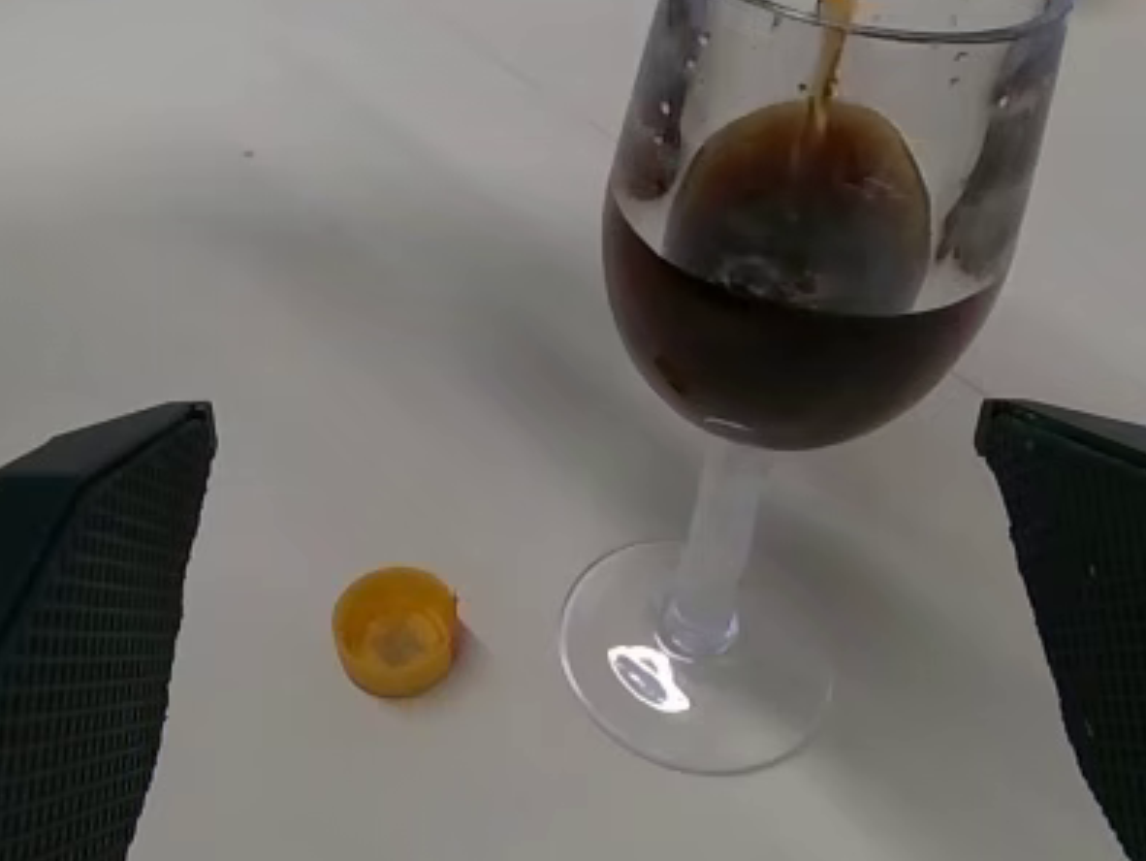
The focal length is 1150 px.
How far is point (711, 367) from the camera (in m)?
0.212
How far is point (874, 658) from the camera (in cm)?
29.8
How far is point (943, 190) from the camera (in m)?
0.191
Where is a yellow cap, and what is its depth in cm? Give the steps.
Position in the image: (394, 618)
Edges: (395, 568), (395, 696)
Size in pixels = 696 − 568 = 128 px
Real size ≈ 3.1 cm
Depth = focal length × real size ÷ size in pixels = 1150 × 3.1 ÷ 128 = 27.9 cm
